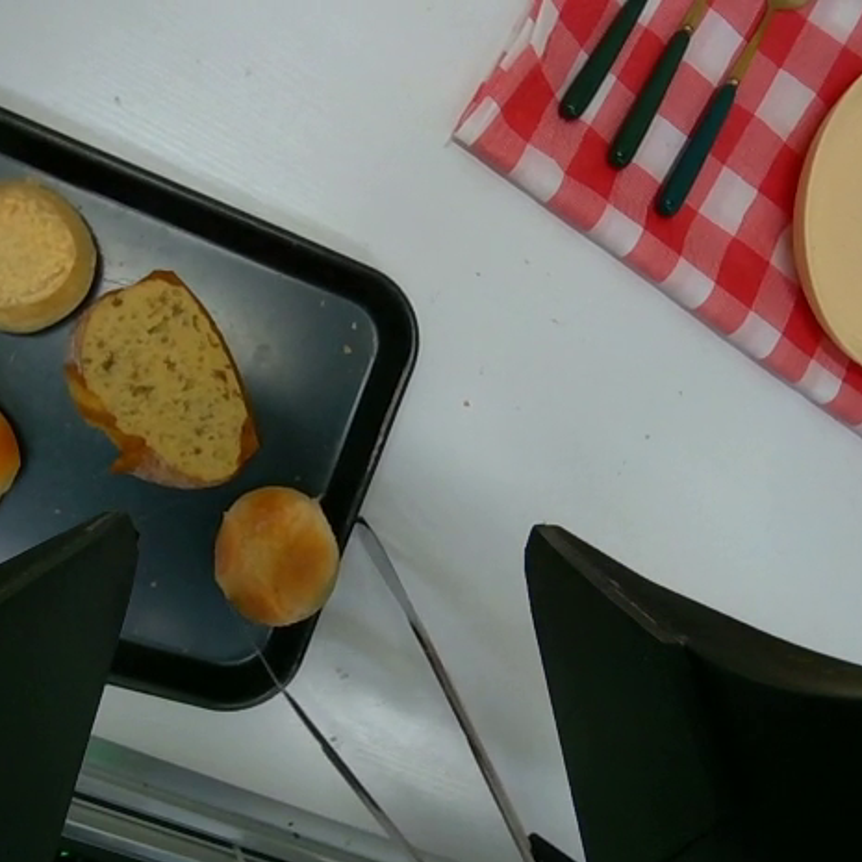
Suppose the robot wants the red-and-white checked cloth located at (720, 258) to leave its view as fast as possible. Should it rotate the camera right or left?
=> left
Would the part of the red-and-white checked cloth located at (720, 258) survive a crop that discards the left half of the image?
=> yes
